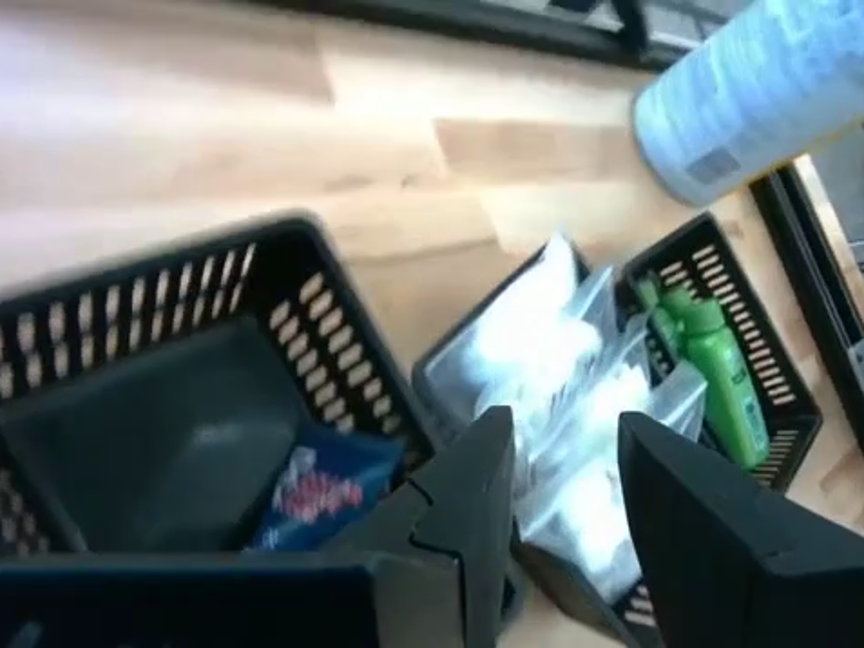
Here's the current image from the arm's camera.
If I wanted my jaws lined up with the blue packet, how far would I slide sideways? Report lengths in cm. Round it. Return JSON. Positive means right.
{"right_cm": -7}
Estimate the vertical offset, in the gripper frame, from the end-effector axis to the blue packet. Report lengths in cm. Round it. Return JSON. Use signs: + is up.
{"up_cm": -6}
What's the along-axis gap between the gripper tips and the blue packet? Report lengths in cm. Round it. Return JSON.
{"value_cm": 8}
